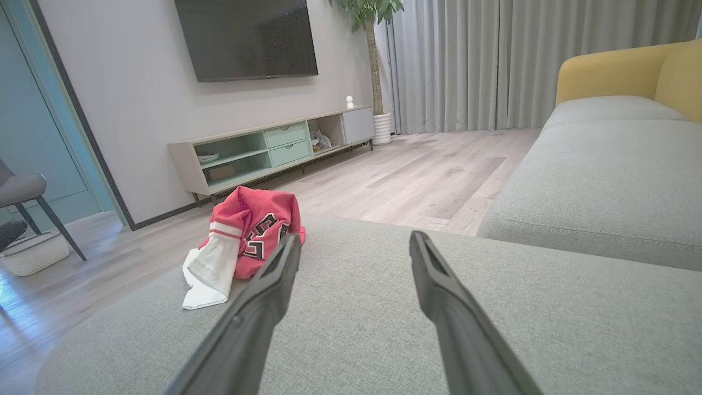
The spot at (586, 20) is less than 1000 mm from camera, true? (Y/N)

N.

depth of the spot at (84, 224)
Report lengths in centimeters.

Close to 220.9 cm.

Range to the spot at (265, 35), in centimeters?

The depth is 218.1 cm.

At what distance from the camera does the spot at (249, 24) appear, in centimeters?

I'd estimate 206.4 cm.

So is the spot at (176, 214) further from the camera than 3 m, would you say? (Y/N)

N.

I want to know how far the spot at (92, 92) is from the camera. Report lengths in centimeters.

Depth: 151.6 cm.

